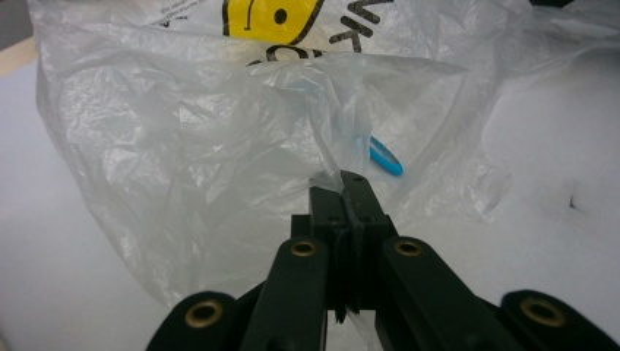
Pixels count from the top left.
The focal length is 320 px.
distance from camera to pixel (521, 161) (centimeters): 22.0
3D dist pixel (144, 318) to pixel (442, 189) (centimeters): 19.7
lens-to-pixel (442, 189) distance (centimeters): 21.2
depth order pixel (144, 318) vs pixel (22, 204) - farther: pixel (22, 204)
